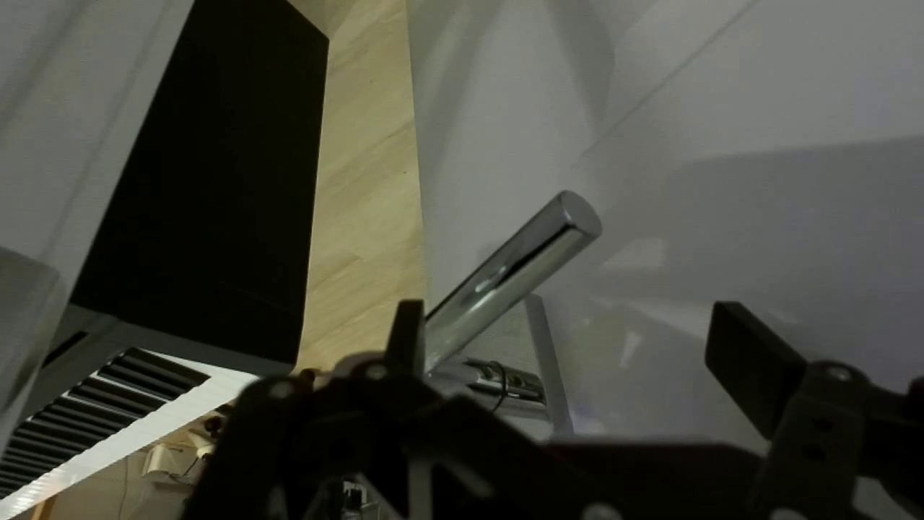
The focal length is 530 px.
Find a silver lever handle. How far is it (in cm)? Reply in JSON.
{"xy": [563, 228], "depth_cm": 16.1}
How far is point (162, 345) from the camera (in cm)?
53.7
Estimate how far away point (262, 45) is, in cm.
79.6
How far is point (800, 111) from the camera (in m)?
0.188
